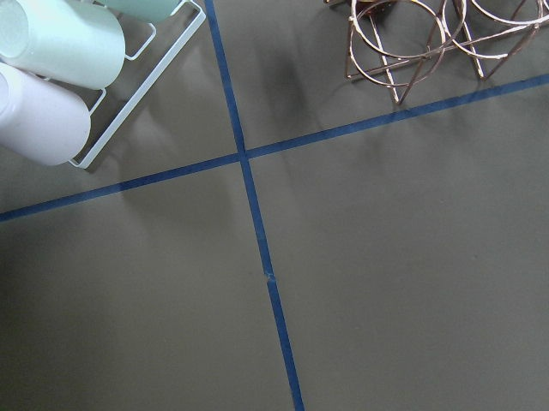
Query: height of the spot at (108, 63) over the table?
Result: ~102mm
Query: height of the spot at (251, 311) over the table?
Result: ~0mm
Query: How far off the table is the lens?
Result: ~423mm
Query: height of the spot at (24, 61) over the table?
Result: ~156mm
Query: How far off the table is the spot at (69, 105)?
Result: ~108mm
